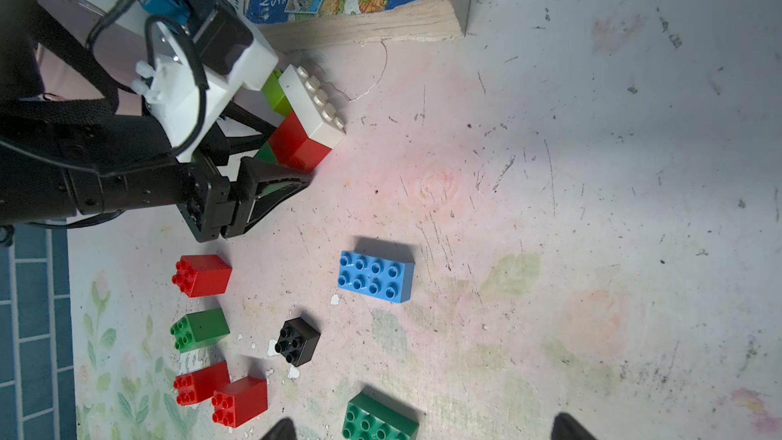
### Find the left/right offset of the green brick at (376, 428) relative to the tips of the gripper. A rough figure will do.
About 4cm to the left, I think.

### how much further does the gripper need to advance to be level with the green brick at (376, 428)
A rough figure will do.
The green brick at (376, 428) is 11cm ahead.

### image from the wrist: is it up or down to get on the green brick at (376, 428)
In the picture, down.

